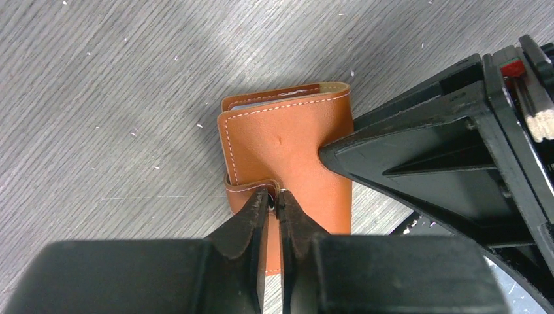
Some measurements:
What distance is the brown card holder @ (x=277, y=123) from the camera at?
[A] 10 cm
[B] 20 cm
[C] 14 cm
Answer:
C
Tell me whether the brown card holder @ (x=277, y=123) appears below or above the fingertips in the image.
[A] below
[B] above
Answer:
B
